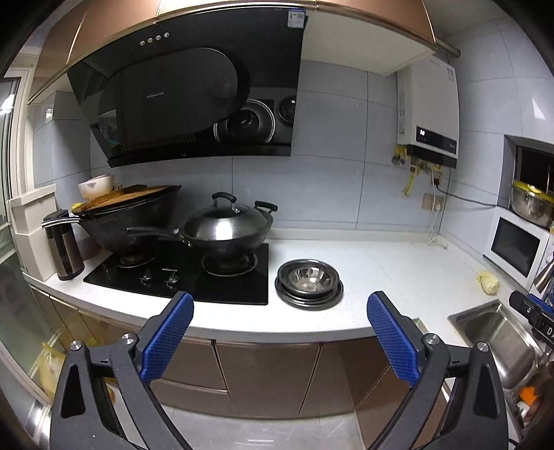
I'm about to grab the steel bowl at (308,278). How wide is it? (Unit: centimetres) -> 17.3 centimetres
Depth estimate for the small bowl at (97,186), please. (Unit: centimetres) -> 56.5 centimetres
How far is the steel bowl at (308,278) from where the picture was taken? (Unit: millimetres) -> 631 millimetres
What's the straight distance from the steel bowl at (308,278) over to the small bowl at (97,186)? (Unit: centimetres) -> 82.6 centimetres
